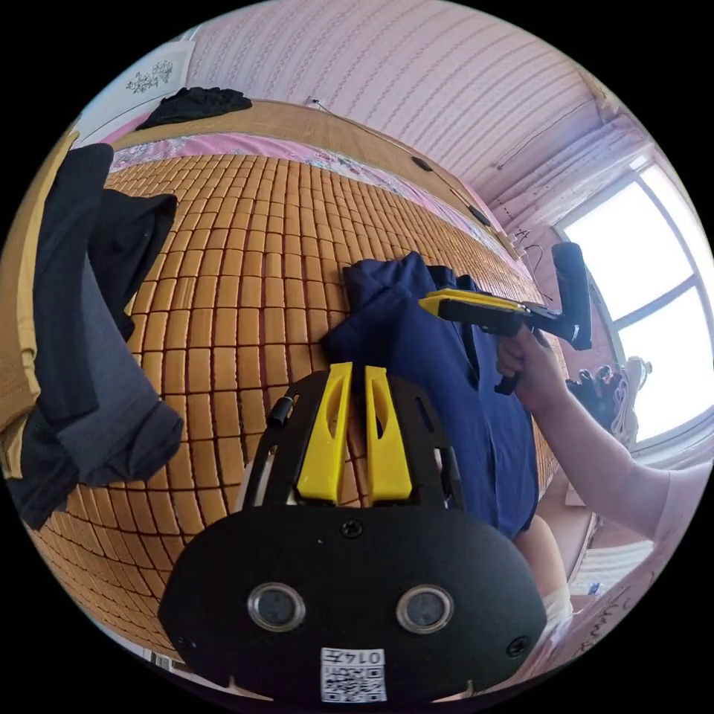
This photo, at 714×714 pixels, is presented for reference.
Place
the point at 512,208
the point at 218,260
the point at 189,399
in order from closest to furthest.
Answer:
1. the point at 189,399
2. the point at 218,260
3. the point at 512,208

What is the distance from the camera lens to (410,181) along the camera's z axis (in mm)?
594

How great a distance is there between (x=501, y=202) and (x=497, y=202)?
4.9 centimetres

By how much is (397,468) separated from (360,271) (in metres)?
0.26

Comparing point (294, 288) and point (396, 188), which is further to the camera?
point (396, 188)

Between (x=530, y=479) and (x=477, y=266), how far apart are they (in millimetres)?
618

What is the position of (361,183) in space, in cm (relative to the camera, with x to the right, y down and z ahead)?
(0.7, -46.3, 41.9)

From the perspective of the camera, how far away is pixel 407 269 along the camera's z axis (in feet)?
1.06

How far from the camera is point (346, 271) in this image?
10.69 inches

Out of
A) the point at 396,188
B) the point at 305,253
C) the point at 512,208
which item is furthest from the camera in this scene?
the point at 512,208

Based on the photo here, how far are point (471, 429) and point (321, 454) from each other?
0.30m

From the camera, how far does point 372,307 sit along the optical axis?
10.05 inches

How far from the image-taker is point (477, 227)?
774mm

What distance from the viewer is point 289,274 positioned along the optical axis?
0.24m

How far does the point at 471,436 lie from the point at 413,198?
679 millimetres

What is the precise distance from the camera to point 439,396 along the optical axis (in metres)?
0.28

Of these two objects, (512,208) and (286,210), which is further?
(512,208)

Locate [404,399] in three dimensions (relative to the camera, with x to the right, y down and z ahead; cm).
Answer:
(2.1, 1.6, 9.6)

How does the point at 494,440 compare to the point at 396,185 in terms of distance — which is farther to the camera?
the point at 396,185

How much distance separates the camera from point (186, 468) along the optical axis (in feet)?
0.43

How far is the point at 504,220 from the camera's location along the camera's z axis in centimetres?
142.0

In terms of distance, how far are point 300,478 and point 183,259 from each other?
27.1cm

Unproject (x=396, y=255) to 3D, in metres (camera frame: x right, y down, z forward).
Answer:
(0.069, -0.202, 0.357)
